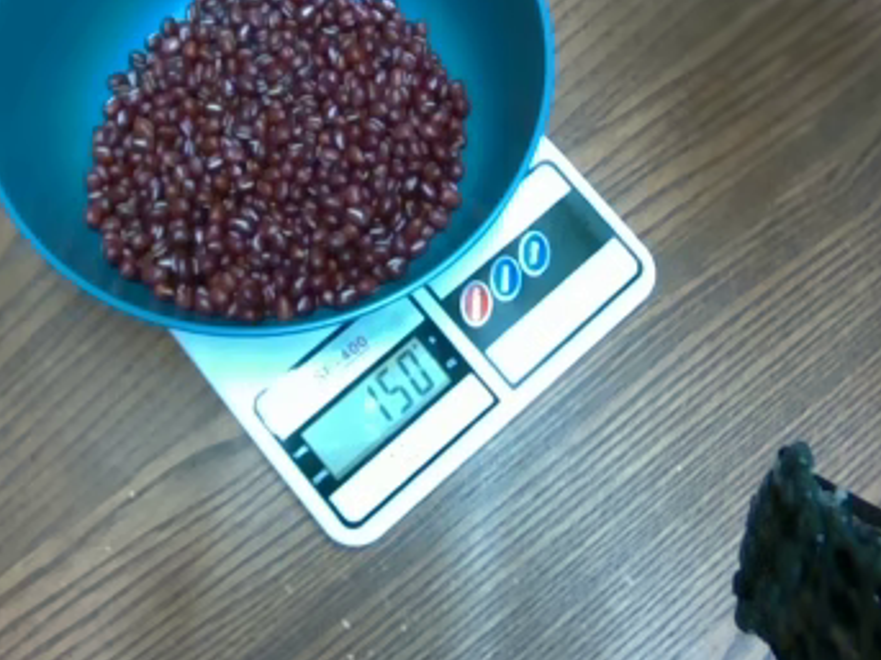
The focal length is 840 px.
- find the forward offset of the white scale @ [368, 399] from the fingertips along the approach axis
Reply in plain English.
- 16.2 cm from the fingertips.
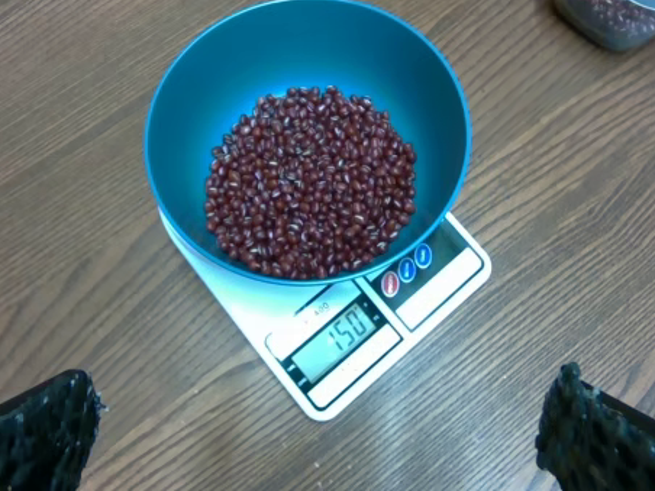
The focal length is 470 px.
- find the forward offset of the white scale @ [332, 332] from the fingertips along the approach axis
Reply in plain English.
- 16.4 cm from the fingertips.
